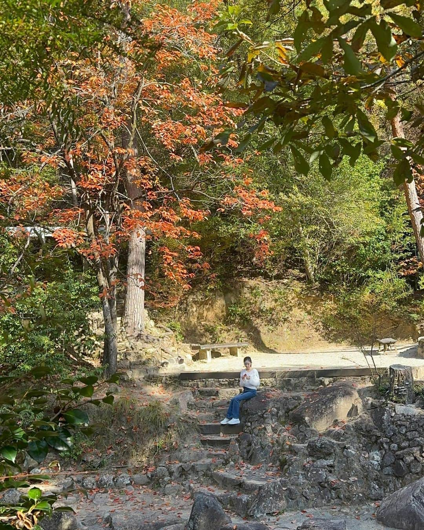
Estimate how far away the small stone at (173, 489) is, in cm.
646.9
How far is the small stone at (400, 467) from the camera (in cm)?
606.2
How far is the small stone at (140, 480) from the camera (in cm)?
677.3
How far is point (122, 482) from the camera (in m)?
6.703
